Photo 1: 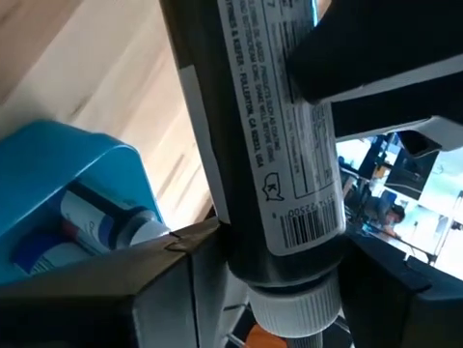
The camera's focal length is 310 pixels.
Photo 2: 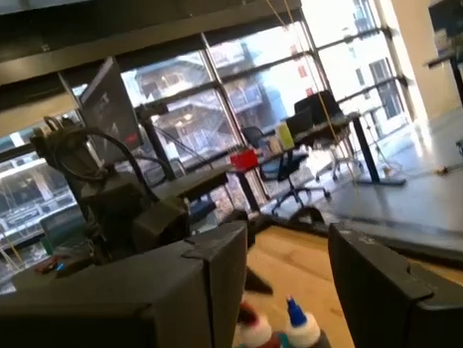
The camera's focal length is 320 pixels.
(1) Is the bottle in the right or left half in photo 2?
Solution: Right.
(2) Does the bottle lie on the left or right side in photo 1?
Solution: Left.
